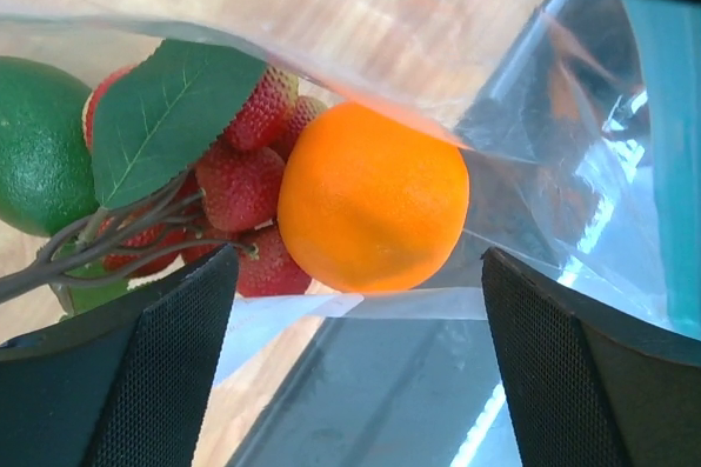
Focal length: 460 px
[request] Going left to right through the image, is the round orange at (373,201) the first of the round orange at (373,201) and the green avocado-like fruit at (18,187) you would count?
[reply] no
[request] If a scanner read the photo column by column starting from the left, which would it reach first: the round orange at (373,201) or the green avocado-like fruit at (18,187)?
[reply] the green avocado-like fruit
